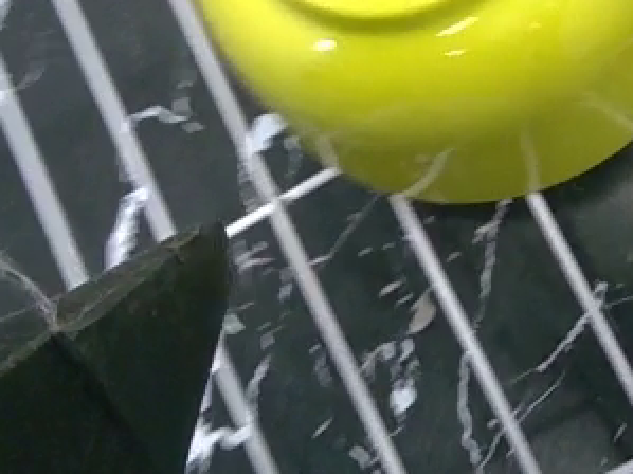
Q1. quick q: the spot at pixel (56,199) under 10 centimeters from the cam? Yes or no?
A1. No

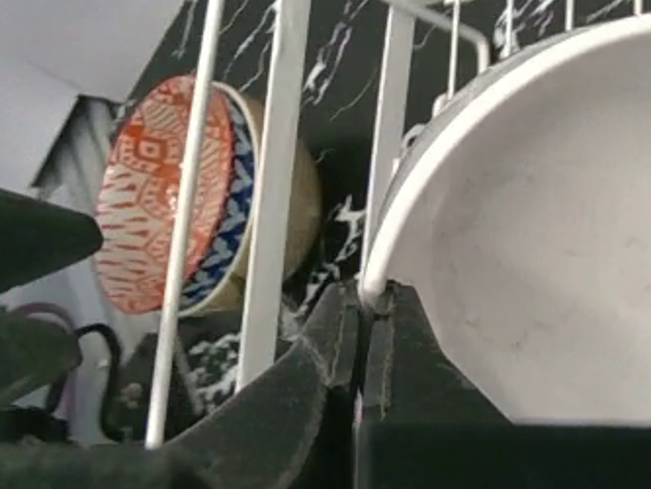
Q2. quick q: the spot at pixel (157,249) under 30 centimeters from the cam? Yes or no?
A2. No

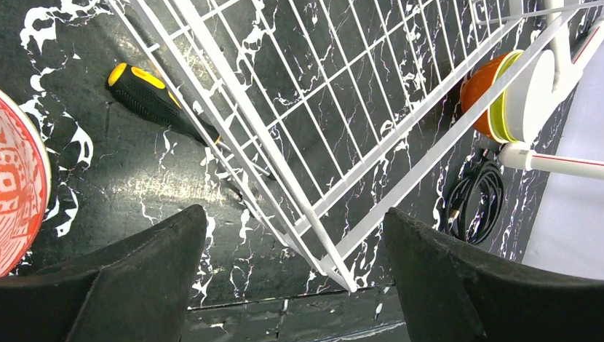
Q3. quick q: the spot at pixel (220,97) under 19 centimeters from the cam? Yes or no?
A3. No

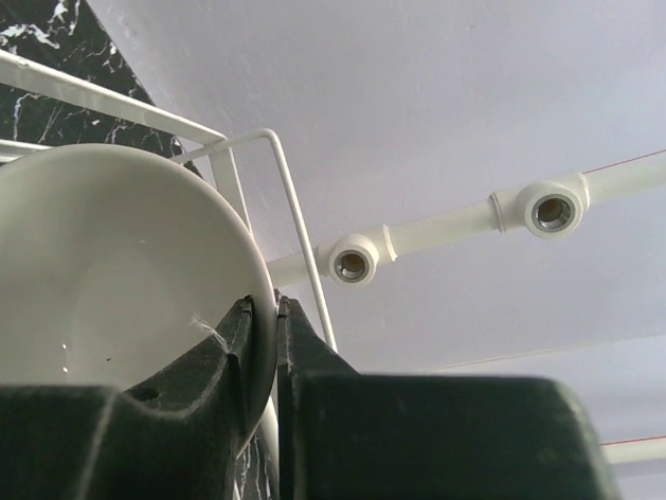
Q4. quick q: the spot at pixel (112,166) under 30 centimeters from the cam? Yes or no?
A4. Yes

